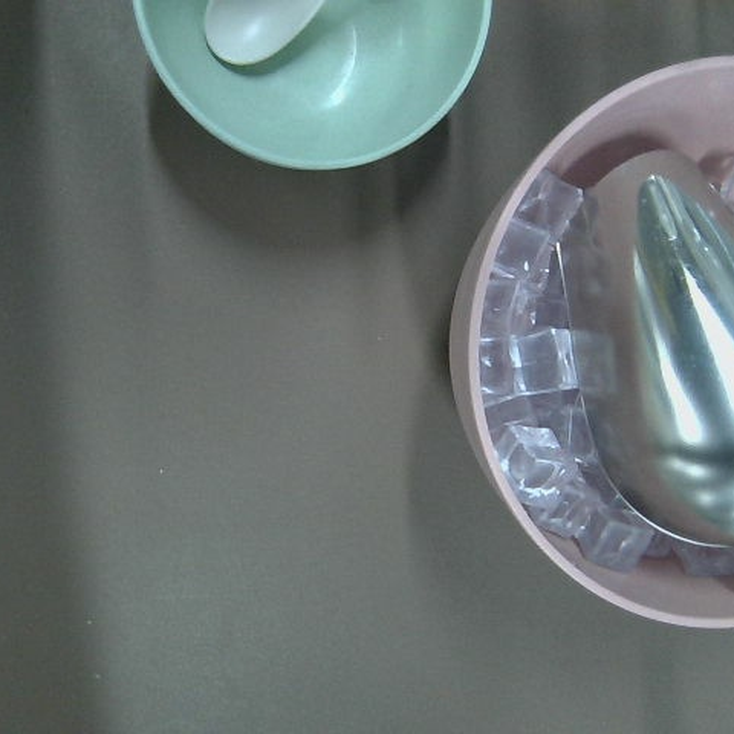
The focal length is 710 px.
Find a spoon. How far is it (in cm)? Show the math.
Pixel: (665, 282)
Endpoints: (665, 152), (665, 529)
Size in pixels = 529 - 152 = 377 px
Physical size ~ 14.1 cm
Distance from the camera = focal length * physical size / size in pixels = 710 * 14.1 / 377 = 26.6 cm
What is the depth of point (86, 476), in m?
0.31
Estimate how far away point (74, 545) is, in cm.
31.4
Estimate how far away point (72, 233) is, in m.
0.31
